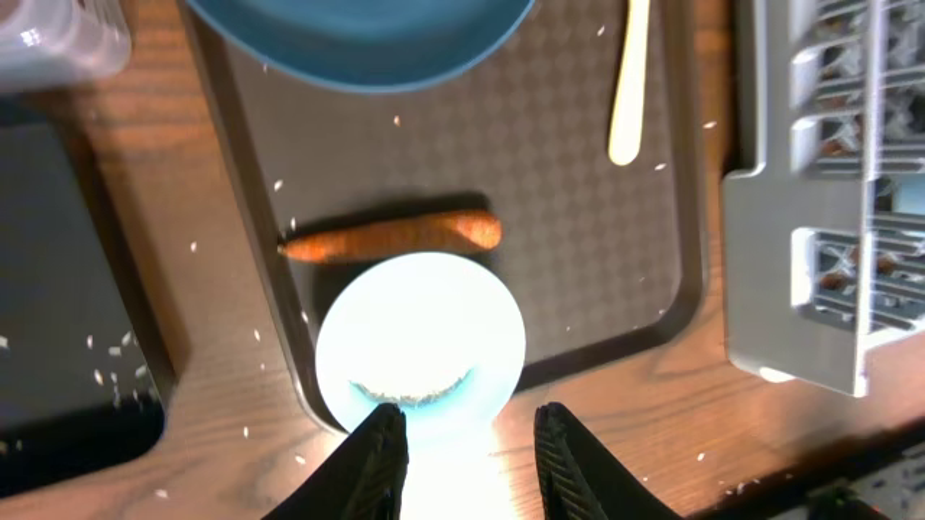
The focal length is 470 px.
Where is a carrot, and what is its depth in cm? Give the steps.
Location: (454, 231)
Endpoints: (282, 245), (501, 229)
Size in the image = √((501 - 282)² + (245 - 229)²) = 220 px
True size ≈ 13.0 cm
Distance = focal length · true size / size in the image = 470 · 13.0 / 220 = 27.8 cm
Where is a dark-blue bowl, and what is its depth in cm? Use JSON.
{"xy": [362, 45], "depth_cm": 26.0}
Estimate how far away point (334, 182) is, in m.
0.279
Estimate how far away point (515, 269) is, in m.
0.321
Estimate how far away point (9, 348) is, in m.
0.251
